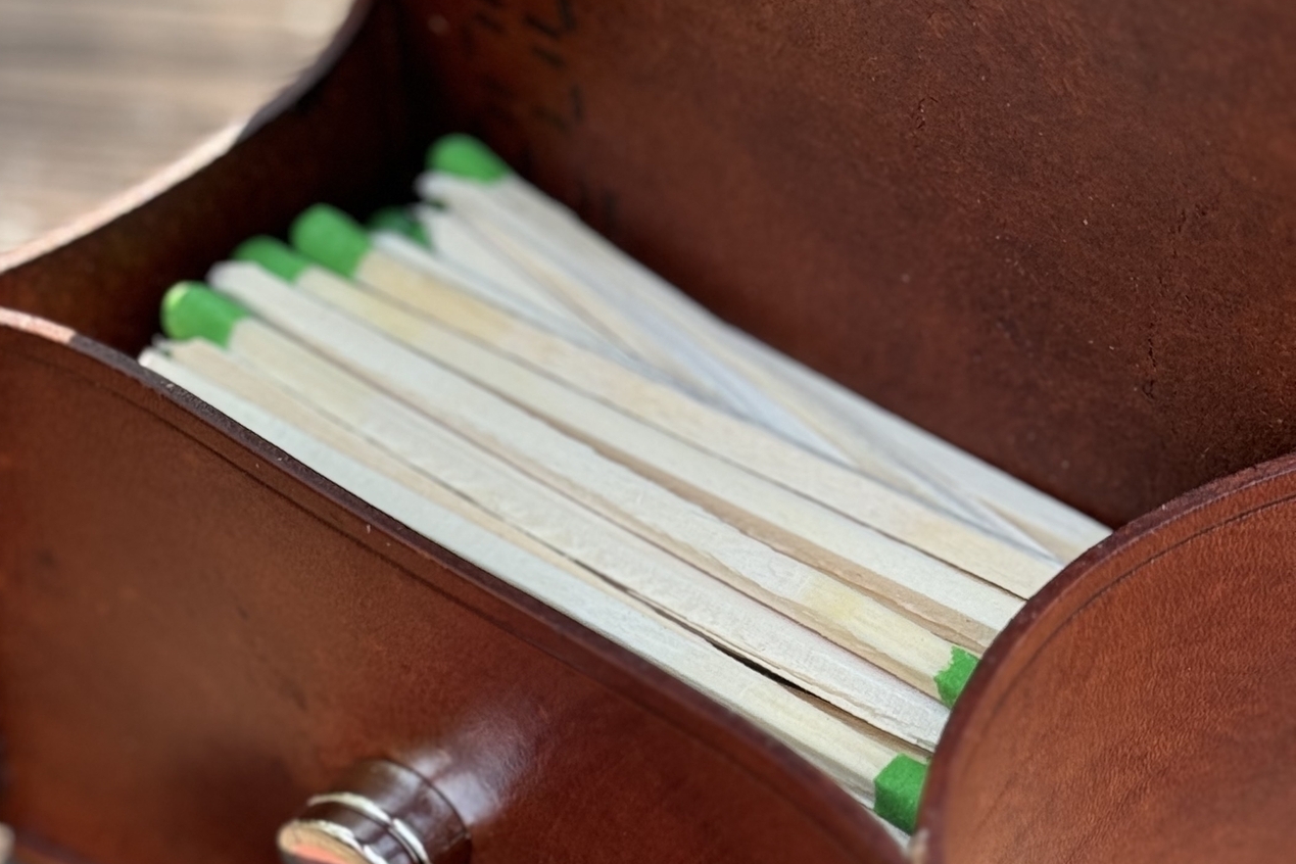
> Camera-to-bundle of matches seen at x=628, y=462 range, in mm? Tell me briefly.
Somewhere near 240 mm.
